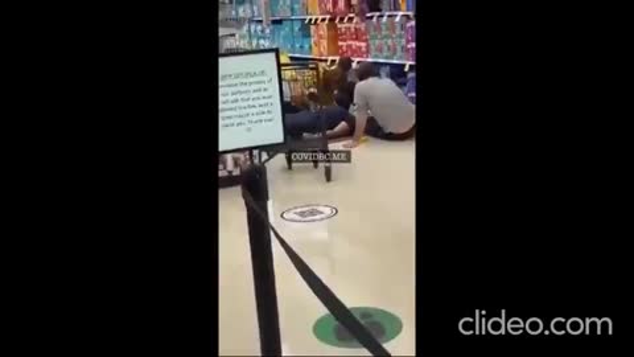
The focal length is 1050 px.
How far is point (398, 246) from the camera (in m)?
4.79
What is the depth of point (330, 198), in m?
5.45
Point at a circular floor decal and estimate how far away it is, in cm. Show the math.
Pixel: (367, 317)
Edges: (313, 332), (402, 323)
Span in the image = √((402 − 313)² + (332 − 323)²) = 89 px
Actual span ≈ 35.0 cm
Distance = focal length × actual span ÷ span in the image = 1050 × 35.0 ÷ 89 = 412.9 cm
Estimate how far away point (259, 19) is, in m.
4.24
